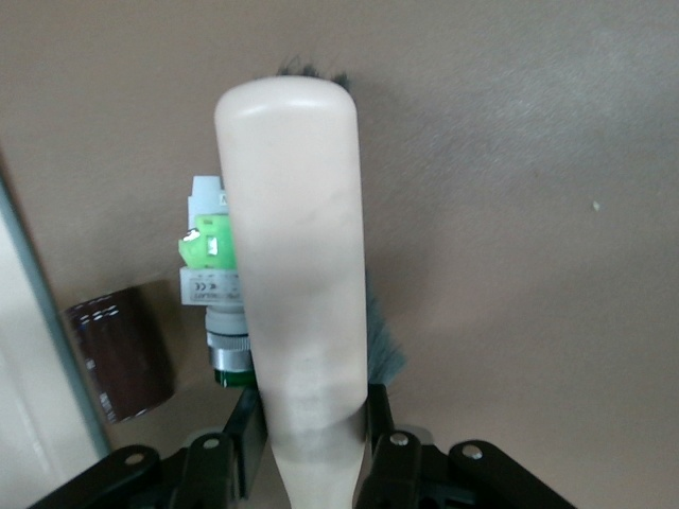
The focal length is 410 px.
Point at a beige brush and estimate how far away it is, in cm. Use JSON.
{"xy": [295, 255], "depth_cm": 11.7}
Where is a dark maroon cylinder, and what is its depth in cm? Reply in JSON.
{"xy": [120, 355], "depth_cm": 17.3}
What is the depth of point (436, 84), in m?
0.164
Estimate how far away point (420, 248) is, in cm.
17.2
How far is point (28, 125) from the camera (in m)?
0.183
